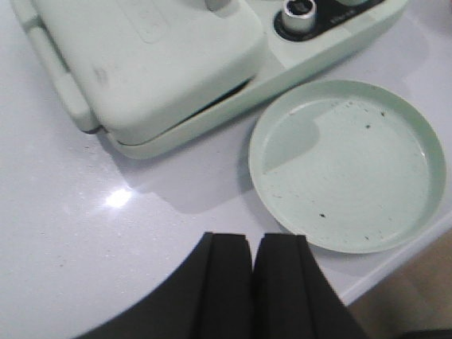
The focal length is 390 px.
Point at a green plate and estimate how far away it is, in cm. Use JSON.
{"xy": [347, 162], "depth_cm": 38.8}
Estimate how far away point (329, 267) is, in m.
0.347
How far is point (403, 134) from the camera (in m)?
0.399
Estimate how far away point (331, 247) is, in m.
0.346
